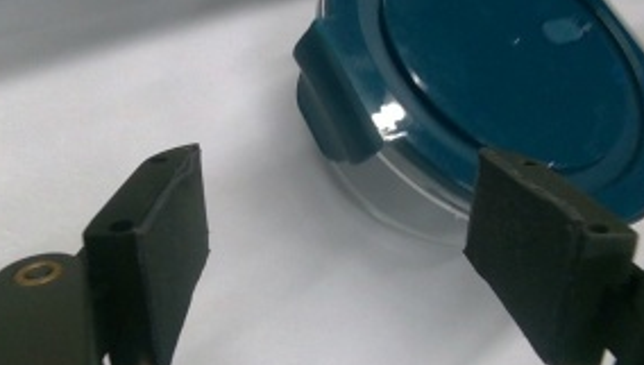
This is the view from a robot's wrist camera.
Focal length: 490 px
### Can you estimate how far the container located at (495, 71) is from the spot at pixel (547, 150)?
3.3 cm

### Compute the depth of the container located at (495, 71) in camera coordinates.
17.8 cm

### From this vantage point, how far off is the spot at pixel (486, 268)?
10.7 cm

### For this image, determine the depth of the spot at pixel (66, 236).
16.9 cm

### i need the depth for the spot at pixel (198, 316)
17.2 cm

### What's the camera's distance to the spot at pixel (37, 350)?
5.9 cm

